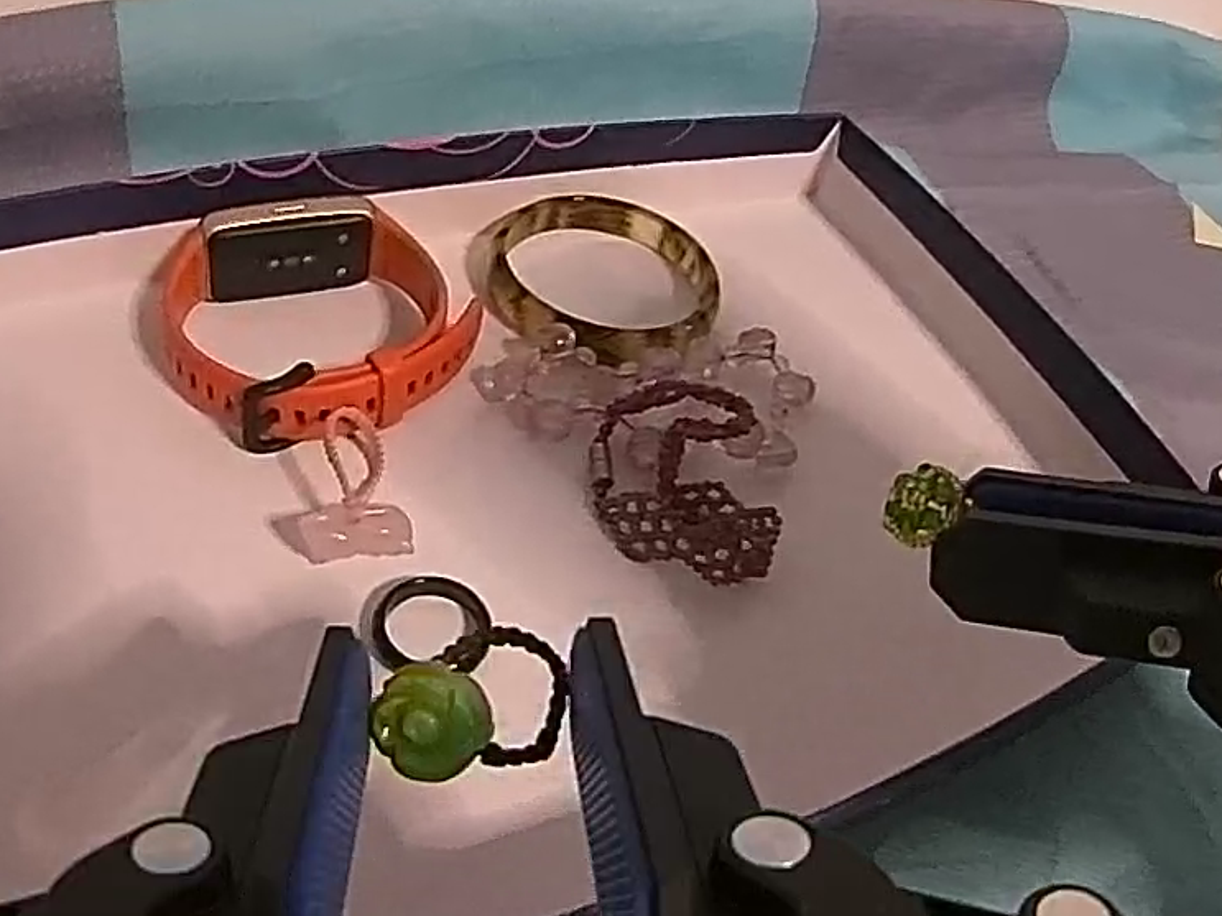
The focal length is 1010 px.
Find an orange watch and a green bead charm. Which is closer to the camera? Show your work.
Orange watch: at (277, 250), depth ≈ 24.0 cm
Green bead charm: at (433, 717), depth ≈ 12.0 cm
Compare the depths: 12.0 < 24.0
Answer: green bead charm
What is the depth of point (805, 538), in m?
0.21
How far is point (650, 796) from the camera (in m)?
0.09
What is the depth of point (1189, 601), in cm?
11.1
